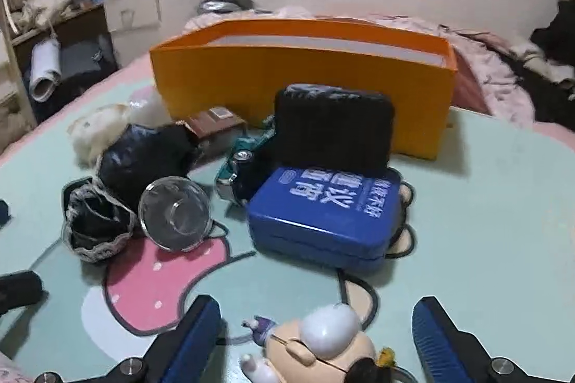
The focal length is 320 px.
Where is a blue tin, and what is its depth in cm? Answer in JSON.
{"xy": [321, 212], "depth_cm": 13.4}
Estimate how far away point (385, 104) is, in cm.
13.7
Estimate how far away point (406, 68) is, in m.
0.171
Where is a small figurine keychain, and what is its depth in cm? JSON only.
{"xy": [321, 359], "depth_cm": 8.5}
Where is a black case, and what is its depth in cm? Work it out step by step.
Pixel: (334, 125)
Edge pixels: (274, 126), (392, 133)
Size in pixels = sqrt((392 - 274)**2 + (133 - 126)**2) = 118 px
Real size ~ 5.6 cm
Depth = focal length * real size / size in pixels = 320 * 5.6 / 118 = 15.2 cm
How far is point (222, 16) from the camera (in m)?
0.993
